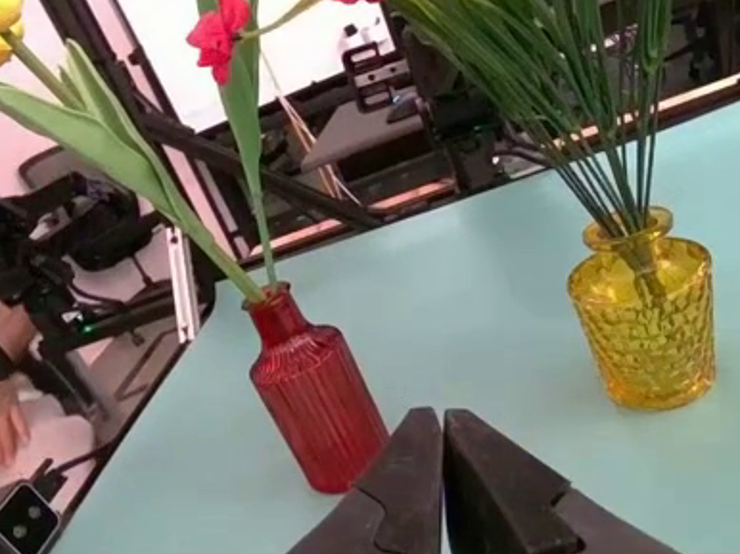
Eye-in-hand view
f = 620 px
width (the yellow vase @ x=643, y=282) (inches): 2.5
